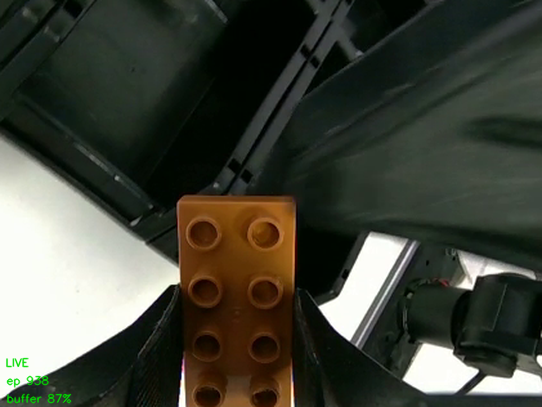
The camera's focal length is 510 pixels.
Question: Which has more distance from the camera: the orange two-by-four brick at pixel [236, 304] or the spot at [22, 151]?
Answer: The spot at [22, 151].

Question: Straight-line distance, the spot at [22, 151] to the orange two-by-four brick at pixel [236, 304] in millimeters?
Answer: 177 mm.

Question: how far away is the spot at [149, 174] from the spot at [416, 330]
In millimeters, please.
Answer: 323 mm.

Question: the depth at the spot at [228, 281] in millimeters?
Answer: 134 mm.

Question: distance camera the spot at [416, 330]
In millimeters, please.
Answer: 508 mm.

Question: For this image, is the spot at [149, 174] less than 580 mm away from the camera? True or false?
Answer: True.

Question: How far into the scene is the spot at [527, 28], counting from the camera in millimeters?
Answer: 82 mm.

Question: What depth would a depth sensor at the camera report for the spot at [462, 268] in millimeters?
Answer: 604 mm.

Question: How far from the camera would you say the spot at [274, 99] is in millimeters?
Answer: 302 mm.

